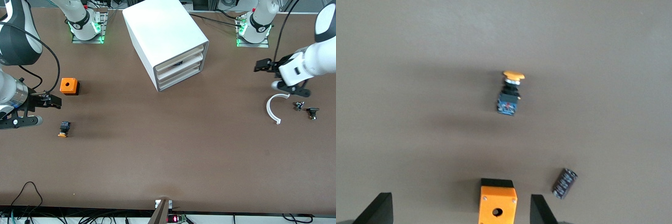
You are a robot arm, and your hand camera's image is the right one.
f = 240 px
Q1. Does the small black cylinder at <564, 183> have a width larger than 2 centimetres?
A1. yes

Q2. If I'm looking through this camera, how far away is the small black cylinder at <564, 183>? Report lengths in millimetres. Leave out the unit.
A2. 509

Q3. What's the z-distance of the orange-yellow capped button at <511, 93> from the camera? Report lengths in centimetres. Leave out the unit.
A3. 44.4

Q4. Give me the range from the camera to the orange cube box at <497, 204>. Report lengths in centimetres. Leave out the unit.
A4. 47.5

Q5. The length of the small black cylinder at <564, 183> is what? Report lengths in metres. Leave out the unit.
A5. 0.068

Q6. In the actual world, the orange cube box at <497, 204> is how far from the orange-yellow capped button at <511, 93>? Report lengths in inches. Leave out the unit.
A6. 8.9

